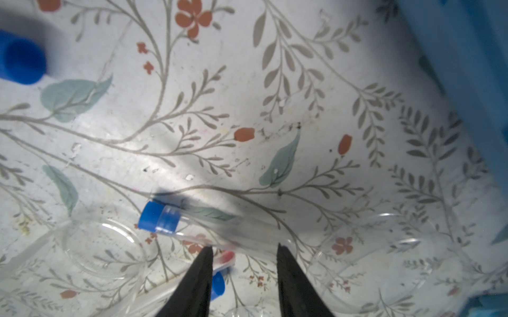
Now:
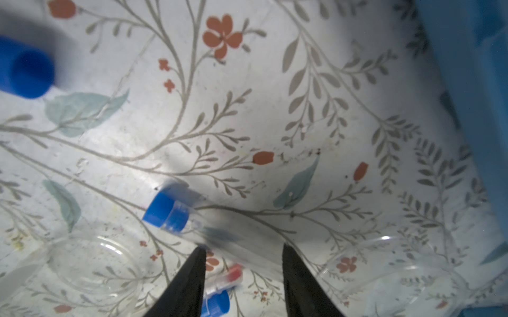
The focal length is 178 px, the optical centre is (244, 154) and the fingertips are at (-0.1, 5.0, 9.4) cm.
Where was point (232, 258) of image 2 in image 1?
[224, 241]
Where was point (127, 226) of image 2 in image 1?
[121, 209]
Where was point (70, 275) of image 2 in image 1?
[74, 259]
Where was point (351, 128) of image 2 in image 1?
[329, 99]
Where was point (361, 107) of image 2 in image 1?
[336, 77]
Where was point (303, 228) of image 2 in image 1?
[292, 207]
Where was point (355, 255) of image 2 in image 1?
[351, 234]
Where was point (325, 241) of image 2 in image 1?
[317, 220]
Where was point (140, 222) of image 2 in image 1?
[133, 204]
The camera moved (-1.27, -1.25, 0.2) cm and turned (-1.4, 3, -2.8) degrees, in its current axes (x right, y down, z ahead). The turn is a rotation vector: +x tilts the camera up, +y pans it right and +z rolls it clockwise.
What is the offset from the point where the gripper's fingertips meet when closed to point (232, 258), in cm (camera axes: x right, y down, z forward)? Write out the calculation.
Match in image 1: (224, 241)
Lens distortion: small
Without the rotation = (224, 241) rotated by (1.4, -3, 2.8) degrees = (211, 235)
Shift in y = 235 - 258 = -23 px
Pixels from centre = 235 - 154 = 81 px
Depth = (focal length · move down - pixels from centre · move ahead) / shift = (178 · (-1.25) - 81 · 0.2) / (-23) = (-222.5 - 16.2) / (-23) = -238.7 / (-23) = 10.4 cm
Right of the camera ≈ -0.7 cm
Down from the camera ≈ 5.7 cm
Offset = (right, down, depth) - fingertips = (-0.7, 5.7, 10.4) - (-0.1, 5.0, 9.4) = (-0.6, 0.7, 1.0) cm
Is that point where the fingertips would close? maybe
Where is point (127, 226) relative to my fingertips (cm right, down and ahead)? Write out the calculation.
Match in image 1: (121, 209)
Lens distortion: small
Without the rotation = (121, 209) rotated by (1.4, -3, 2.8) degrees = (105, 200)
Shift in y = 200 - 226 = -26 px
Pixels from centre = 200 - 154 = 46 px
Depth = (focal length · move down - pixels from centre · move ahead) / shift = (178 · (-1.25) - 46 · 0.2) / (-26) = (-222.5 - 9.2) / (-26) = -231.7 / (-26) = 8.9 cm
Right of the camera ≈ -5.9 cm
Down from the camera ≈ 3.4 cm
Offset = (right, down, depth) - fingertips = (-5.9, 3.4, 8.9) - (-0.1, 5.0, 9.4) = (-5.8, -1.6, -0.5) cm
Is that point where the fingertips would close? no
